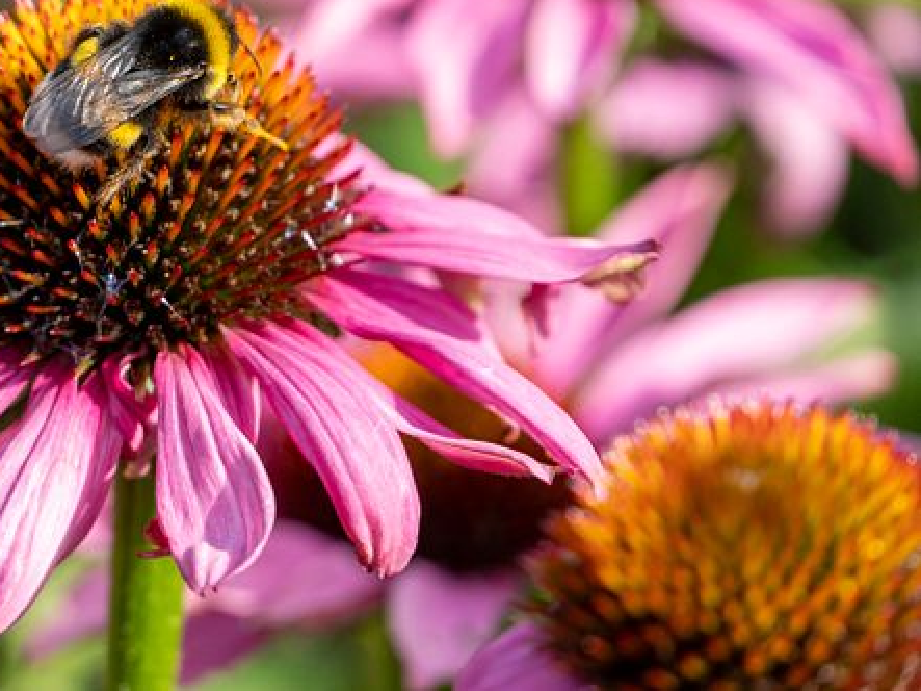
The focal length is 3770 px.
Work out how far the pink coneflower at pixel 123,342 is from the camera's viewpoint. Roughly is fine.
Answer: 264 mm
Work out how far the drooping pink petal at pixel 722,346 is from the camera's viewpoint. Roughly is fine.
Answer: 315 mm
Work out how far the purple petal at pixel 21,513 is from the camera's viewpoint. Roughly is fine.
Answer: 247 mm
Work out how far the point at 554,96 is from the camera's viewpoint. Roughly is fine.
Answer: 315 mm
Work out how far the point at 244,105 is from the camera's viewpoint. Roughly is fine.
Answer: 269 mm
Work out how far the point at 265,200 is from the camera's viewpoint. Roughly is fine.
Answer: 269 mm
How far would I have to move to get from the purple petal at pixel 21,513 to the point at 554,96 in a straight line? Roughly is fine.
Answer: 85 mm
